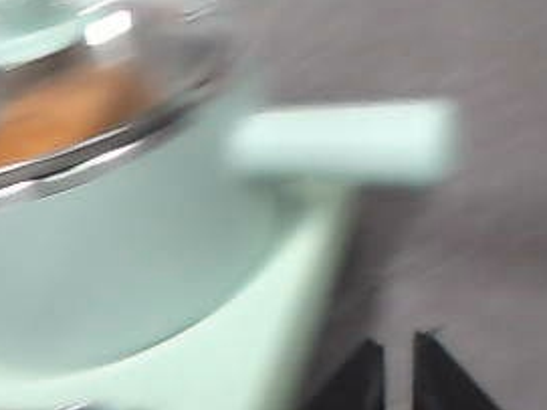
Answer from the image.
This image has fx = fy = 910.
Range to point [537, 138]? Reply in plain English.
The z-distance from the camera to point [537, 138] is 19.8 inches.
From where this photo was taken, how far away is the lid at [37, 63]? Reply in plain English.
The z-distance from the camera to the lid at [37, 63] is 14.1 inches.
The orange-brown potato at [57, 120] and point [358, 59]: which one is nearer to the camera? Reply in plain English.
In this photo, of the orange-brown potato at [57, 120] and point [358, 59], the one closer to the camera is the orange-brown potato at [57, 120].
